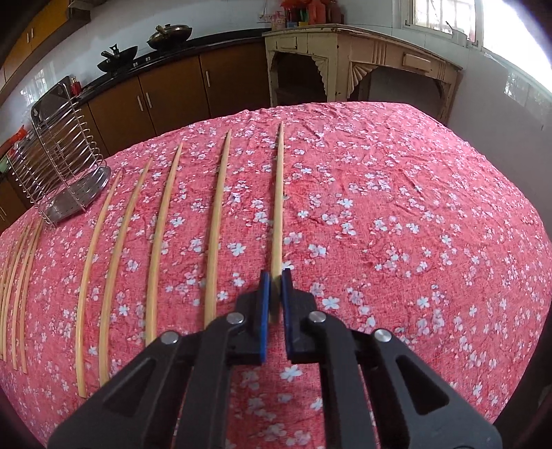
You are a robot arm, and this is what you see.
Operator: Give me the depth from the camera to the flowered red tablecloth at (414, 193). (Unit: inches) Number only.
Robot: 7.0
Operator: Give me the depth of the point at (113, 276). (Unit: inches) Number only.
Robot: 5.2
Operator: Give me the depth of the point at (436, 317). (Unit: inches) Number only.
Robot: 4.0
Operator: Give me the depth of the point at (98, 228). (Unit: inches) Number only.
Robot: 6.4
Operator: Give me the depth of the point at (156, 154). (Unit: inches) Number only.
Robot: 9.8
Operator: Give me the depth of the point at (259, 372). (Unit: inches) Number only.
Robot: 3.7
